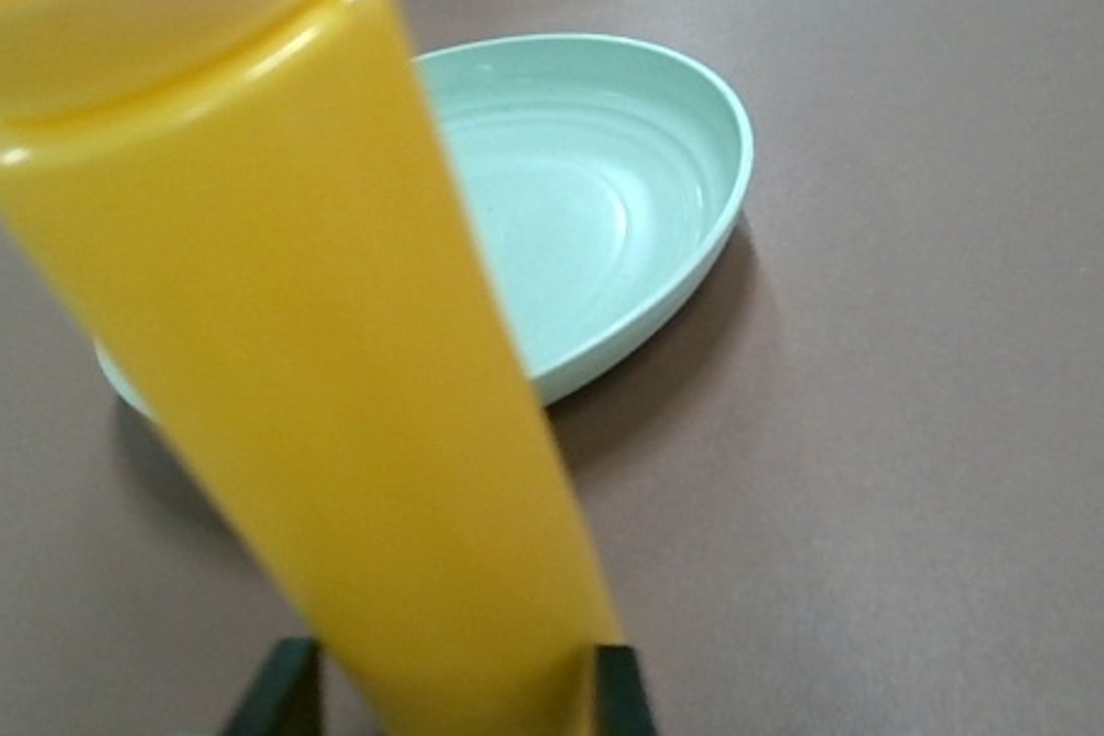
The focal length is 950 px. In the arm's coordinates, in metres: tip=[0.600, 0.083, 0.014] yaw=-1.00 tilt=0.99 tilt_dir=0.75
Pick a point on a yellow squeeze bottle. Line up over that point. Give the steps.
Yellow squeeze bottle: pixel (195, 126)
Going straight down, the gripper lands at: (463, 695)
Error right in the picture ~ 0.011 m (measured in the arm's xy plane; from this camera angle, the point appears left of the landing spot)
Error up in the picture ~ -0.006 m (measured in the arm's xy plane; from this camera angle, the point appears above the landing spot)
Picture right, in the arm's axes = (cos(yaw), sin(yaw)) = (cos(-1.00), sin(-1.00)) = (0.540, -0.841)
Picture up, in the arm's axes = (-sin(yaw), cos(yaw)) = (0.841, 0.540)
Move = error right * picture right + error up * picture up = 0.011 * (0.540, -0.841) + (-0.006) * (0.841, 0.540) = (0.001, -0.012) m
Goal = tip + move = (0.600, 0.083) + (0.001, -0.012) = (0.601, 0.071) m
Distance to move = sqrt(0.001**2 + (-0.012)**2) = 0.012 m
Already lined up (within 0.02 m)? 0.012 < 0.02, so yes
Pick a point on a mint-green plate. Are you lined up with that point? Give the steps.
Mint-green plate: pixel (599, 148)
Going straight down, the gripper lands at: (463, 695)
Error right in the picture ~ 0.036 m
Error up in the picture ~ 0.193 m
Picture right, in the arm's axes = (cos(yaw), sin(yaw)) = (cos(-1.00), sin(-1.00)) = (0.540, -0.841)
Picture up, in the arm's axes = (-sin(yaw), cos(yaw)) = (0.841, 0.540)
Move = error right * picture right + error up * picture up = 0.036 * (0.540, -0.841) + 0.193 * (0.841, 0.540) = (0.182, 0.074) m
Goal = tip + move = (0.600, 0.083) + (0.182, 0.074) = (0.782, 0.157) m
Distance to move = sqrt(0.182**2 + 0.074**2) = 0.196 m
Lined up (within 0.02 m)? 0.196 >= 0.02, so no
